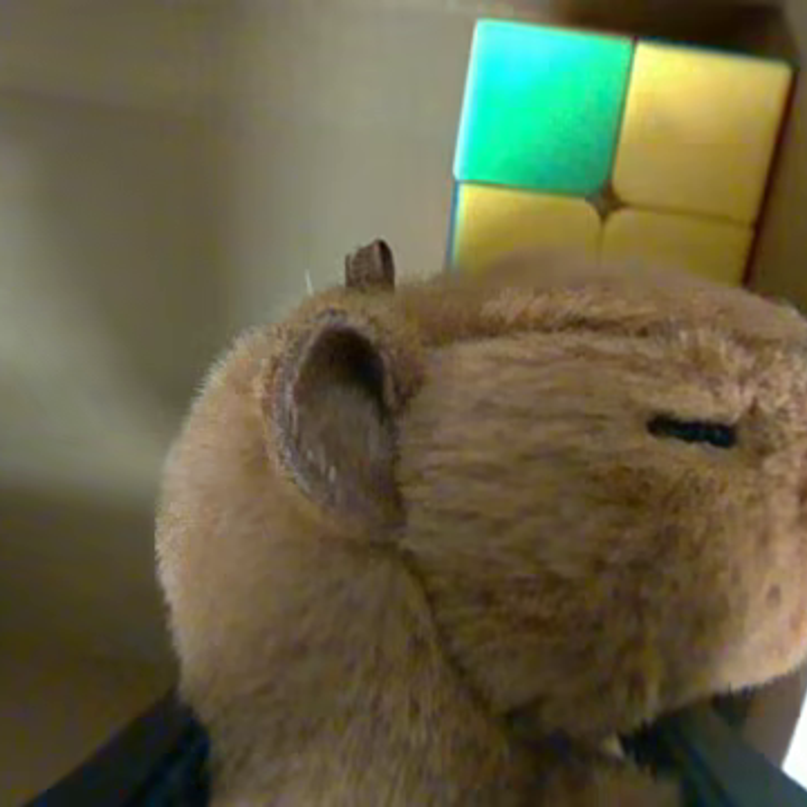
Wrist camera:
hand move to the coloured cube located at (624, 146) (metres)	right 0.030, up 0.060, forward 0.050
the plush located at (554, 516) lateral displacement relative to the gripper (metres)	right 0.011
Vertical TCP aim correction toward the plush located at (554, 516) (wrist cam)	up
